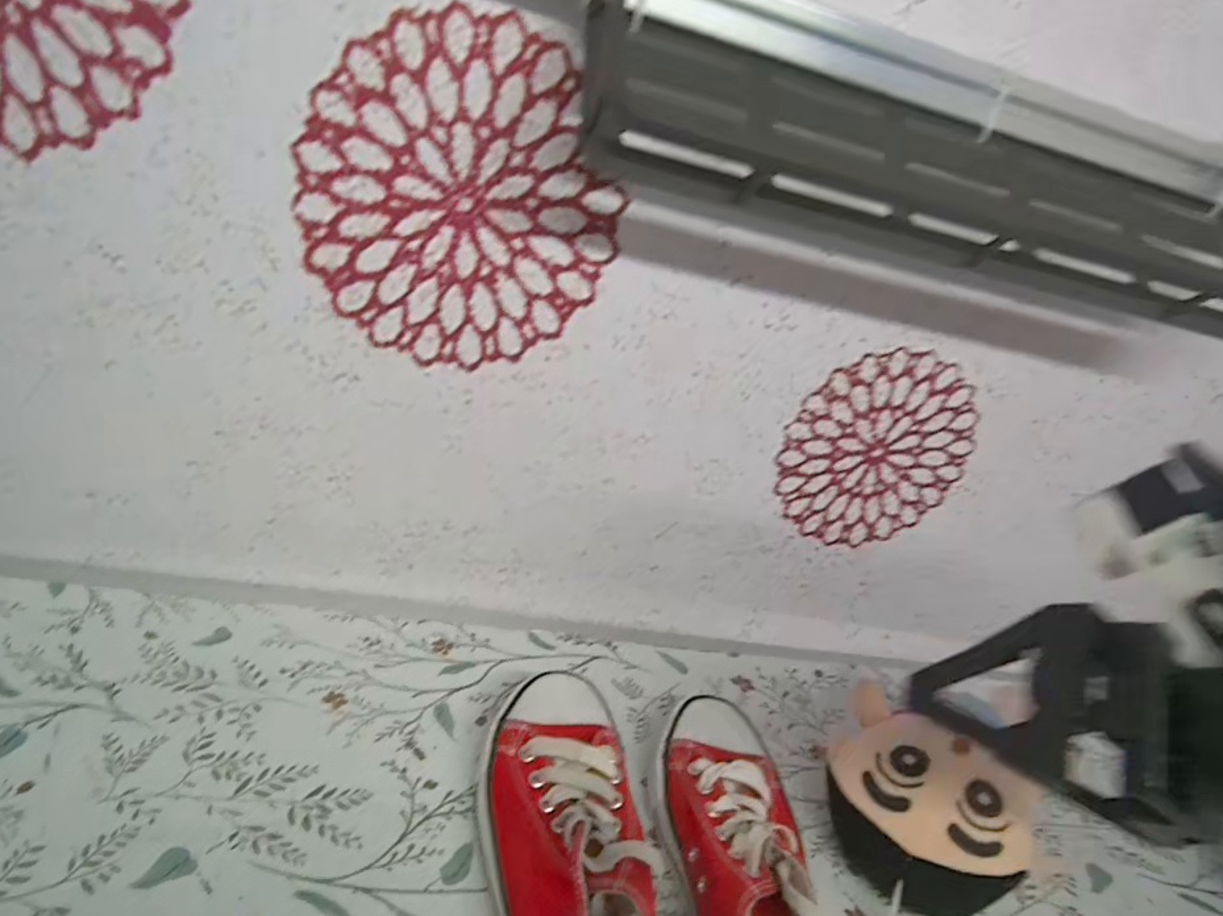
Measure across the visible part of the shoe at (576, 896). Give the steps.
True size ≈ 8.0 cm
Edges: (495, 907), (654, 887)
Size in the image = √((654 - 495)² + (907 - 887)²) = 160 px
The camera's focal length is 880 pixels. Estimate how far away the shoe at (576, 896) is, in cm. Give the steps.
Distance = focal length · true size / size in the image = 880 · 8.0 / 160 = 44.0 cm
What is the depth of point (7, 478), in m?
0.570
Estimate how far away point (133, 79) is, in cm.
47.7
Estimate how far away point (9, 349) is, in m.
0.531
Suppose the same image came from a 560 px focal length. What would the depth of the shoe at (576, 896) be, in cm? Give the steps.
Distance = focal length · true size / size in the image = 560 · 8.0 / 160 = 28.0 cm
